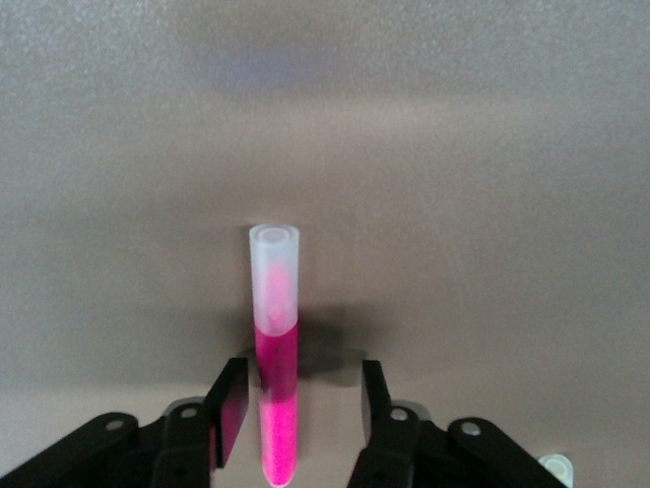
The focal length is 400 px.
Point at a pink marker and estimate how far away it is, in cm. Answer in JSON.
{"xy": [276, 356], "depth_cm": 14.5}
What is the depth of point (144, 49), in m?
0.102
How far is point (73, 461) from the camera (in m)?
0.094
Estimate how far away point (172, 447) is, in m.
0.094
